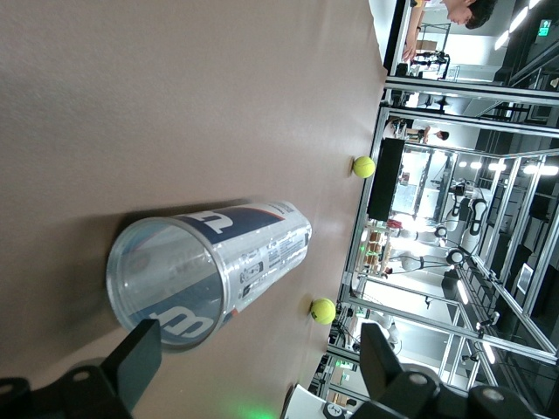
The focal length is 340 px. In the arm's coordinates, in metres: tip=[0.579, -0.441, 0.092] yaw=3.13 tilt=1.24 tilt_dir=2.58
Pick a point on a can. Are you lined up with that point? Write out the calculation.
Can: at (187, 271)
Going straight down, the gripper lands at: (109, 288)
Offset right in the picture ≈ 0.065 m
Offset up in the picture ≈ -0.043 m, after correcting for the viewing angle (in raw pixels, the point is above the landing spot)
Picture right, in the arm's axes = (cos(yaw), sin(yaw)) = (cos(3.13), sin(3.13)) = (-1.000, 0.012)
Picture up, in the arm's axes = (-sin(yaw), cos(yaw)) = (-0.012, -1.000)
Move = offset right * picture right + offset up * picture up = 0.065 * (-1.000, 0.012) + (-0.043) * (-0.012, -1.000) = (-0.064, 0.044) m
New position = tip + move = (0.579, -0.441) + (-0.064, 0.044) = (0.515, -0.397) m
Length of the move = sqrt((-0.064)^2 + 0.044^2) = 0.078 m
Lined up (within 0.02 m)? 0.078 >= 0.02, so no
